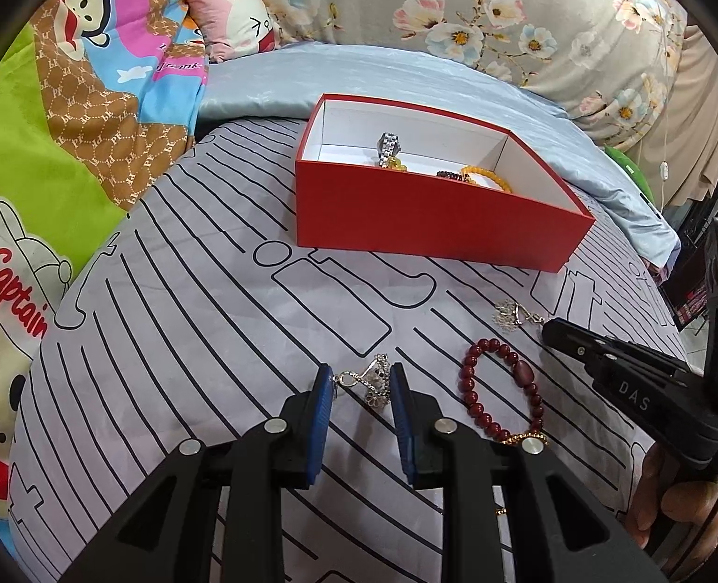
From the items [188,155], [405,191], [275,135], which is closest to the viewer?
[405,191]

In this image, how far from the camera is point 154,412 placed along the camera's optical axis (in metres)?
0.11

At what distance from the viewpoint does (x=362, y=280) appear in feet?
0.60

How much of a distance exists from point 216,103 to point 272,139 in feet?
0.41

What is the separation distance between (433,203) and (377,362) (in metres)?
0.10

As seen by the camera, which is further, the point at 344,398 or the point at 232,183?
the point at 232,183

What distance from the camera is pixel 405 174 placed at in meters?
0.15

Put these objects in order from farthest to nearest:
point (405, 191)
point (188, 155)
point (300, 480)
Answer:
point (188, 155) > point (405, 191) > point (300, 480)

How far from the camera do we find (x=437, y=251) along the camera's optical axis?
0.654 feet

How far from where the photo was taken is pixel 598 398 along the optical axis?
0.15 meters

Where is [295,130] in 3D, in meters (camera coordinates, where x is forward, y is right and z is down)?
(0.320, -0.081, -0.206)

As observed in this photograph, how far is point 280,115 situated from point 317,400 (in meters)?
0.38

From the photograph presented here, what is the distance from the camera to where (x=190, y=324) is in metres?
0.14

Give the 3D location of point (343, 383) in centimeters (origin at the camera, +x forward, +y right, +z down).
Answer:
(14.1, -0.8, 4.7)

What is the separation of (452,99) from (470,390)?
534 mm

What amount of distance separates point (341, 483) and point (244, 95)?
445mm

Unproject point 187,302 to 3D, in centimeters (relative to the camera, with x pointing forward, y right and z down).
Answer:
(15.2, -10.4, 0.6)

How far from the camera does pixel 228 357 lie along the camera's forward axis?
0.453 ft

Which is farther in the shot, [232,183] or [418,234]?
[232,183]

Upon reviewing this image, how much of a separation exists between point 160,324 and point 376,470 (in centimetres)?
14.3

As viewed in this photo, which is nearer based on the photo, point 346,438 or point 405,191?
point 346,438

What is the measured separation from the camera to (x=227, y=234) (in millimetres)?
191

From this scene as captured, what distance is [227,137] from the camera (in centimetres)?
29.4
